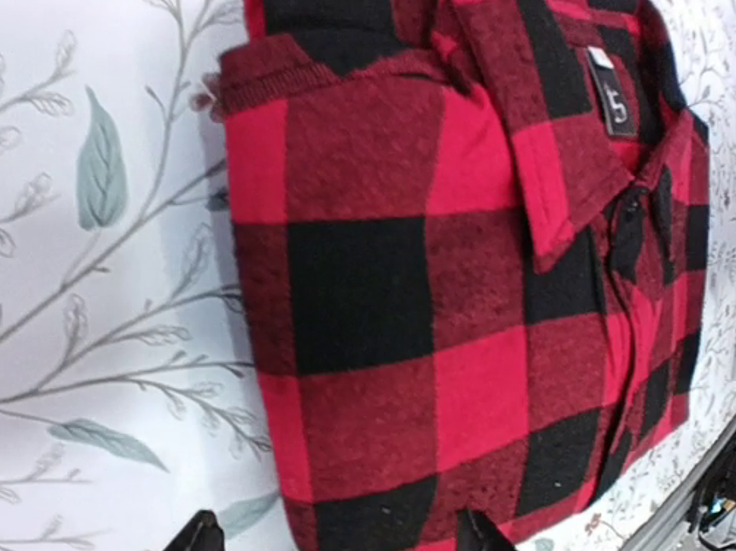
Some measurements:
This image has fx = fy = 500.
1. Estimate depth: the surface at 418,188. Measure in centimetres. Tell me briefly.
About 12.5 cm from the camera.
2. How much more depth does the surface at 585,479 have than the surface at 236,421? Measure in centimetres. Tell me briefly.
The surface at 585,479 is 4.5 cm farther back.
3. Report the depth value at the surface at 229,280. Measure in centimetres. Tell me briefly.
Close to 13.1 cm.
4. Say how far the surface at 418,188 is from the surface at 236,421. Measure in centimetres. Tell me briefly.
Approximately 8.3 cm.
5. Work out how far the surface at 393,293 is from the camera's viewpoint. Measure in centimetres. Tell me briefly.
The camera is 12.6 cm from the surface at 393,293.
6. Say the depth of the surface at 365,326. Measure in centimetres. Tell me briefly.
Its depth is about 12.4 cm.
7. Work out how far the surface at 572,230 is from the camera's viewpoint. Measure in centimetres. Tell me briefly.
About 15.0 cm from the camera.
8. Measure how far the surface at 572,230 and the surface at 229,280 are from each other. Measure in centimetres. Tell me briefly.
Approximately 10.5 cm.
